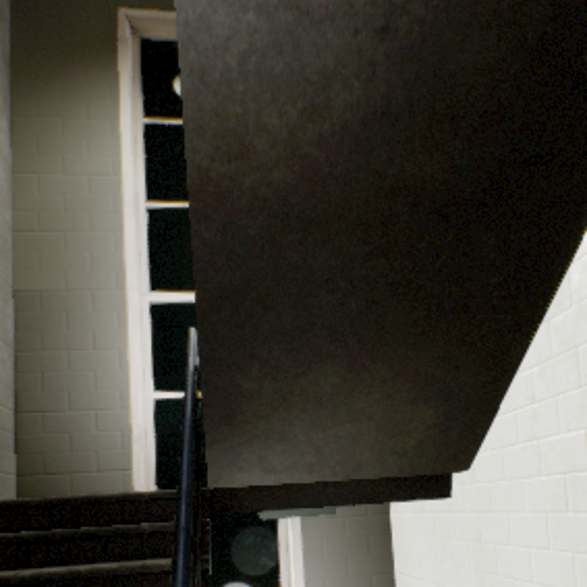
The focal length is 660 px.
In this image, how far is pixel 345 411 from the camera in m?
3.20

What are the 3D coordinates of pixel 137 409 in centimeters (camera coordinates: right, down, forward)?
(-126, 99, 545)

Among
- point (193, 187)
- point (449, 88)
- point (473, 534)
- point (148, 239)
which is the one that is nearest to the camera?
point (449, 88)

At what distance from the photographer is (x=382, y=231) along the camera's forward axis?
8.24ft

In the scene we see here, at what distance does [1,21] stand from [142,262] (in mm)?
2162

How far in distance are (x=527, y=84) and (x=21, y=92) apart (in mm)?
5131

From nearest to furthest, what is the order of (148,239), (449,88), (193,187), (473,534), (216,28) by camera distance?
(216,28)
(449,88)
(193,187)
(473,534)
(148,239)

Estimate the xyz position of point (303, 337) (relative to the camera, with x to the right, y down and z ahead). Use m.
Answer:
(0.05, 0.21, 2.83)

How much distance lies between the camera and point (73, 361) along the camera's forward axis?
5547mm

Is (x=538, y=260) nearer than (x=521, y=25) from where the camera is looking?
No

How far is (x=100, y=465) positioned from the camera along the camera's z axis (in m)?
5.29

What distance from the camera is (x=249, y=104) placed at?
2164mm

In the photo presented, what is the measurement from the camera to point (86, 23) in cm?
653

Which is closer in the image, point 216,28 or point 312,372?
point 216,28

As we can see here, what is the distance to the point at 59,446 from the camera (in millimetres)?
5311

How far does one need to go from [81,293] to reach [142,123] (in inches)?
66.9

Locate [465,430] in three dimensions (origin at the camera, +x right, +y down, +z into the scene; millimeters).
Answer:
(924, 744, 3415)

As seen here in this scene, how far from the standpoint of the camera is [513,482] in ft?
10.2

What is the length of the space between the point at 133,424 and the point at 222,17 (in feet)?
13.2

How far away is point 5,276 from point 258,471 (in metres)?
3.06

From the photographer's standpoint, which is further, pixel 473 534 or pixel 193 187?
pixel 473 534

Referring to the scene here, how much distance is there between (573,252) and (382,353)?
89 centimetres

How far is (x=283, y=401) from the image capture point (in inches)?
122
